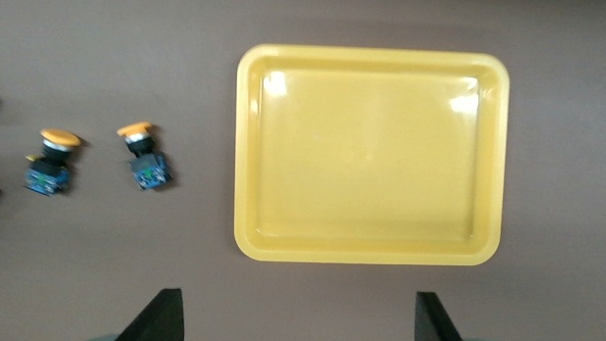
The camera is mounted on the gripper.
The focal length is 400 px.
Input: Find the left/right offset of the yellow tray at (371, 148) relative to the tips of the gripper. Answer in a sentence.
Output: The side-to-side move that centers the gripper on the yellow tray at (371, 148) is 6.9 cm right.
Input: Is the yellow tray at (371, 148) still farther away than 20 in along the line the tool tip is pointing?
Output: Nope
